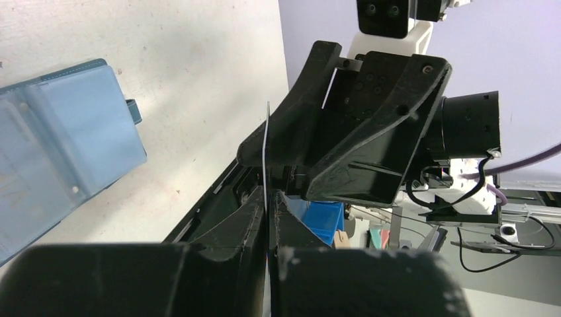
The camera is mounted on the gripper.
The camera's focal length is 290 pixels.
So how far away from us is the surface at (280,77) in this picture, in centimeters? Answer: about 68.2 cm
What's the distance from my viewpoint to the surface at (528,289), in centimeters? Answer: about 209.7 cm
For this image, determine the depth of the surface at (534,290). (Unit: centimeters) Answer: about 208.6 cm
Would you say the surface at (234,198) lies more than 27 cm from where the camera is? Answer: yes
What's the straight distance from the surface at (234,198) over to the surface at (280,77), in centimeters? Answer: about 33.2 cm
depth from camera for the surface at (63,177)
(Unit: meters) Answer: about 0.221 m
